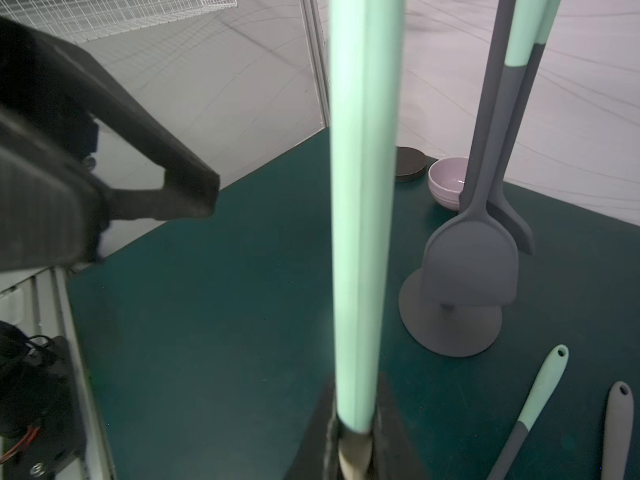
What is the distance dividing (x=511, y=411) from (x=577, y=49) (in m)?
0.501

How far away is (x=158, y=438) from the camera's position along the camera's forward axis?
13.48 inches

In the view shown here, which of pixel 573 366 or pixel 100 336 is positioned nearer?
pixel 573 366

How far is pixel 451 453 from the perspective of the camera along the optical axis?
267mm

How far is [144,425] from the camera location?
0.356 m

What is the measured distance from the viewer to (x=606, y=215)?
43.3 centimetres

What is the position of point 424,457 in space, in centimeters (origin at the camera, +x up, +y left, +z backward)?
(-20.8, -10.9, -27.1)

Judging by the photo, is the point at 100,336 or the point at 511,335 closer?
the point at 511,335

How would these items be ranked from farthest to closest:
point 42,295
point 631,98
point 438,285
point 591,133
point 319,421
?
1. point 42,295
2. point 591,133
3. point 631,98
4. point 438,285
5. point 319,421

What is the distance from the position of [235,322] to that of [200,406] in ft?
0.353

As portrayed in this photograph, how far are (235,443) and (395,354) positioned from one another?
0.686 feet

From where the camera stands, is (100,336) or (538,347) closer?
(538,347)

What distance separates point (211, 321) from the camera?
44.1 cm

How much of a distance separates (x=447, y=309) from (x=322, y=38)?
2.323ft

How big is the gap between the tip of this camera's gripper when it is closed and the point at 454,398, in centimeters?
27.7

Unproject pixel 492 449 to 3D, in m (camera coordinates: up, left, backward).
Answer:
(-0.200, -0.177, -0.261)

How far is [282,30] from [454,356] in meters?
0.759

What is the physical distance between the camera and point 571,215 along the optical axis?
1.461 ft

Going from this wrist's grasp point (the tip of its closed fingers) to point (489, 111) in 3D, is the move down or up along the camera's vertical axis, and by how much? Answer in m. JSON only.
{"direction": "up", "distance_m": 0.137}

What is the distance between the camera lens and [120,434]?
14.03 inches

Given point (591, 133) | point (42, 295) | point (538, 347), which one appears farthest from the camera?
point (42, 295)

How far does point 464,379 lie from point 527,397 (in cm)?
6.7

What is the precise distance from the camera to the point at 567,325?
0.323 metres

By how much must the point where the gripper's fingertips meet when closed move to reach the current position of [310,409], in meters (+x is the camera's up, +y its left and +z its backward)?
(-0.137, 0.021, -0.229)

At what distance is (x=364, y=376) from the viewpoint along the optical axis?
0.068 meters

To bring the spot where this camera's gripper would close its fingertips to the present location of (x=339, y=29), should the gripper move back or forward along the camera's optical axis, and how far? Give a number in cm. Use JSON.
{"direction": "back", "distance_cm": 5.4}

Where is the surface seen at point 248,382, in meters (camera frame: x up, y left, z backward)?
(-0.170, 0.089, -0.363)
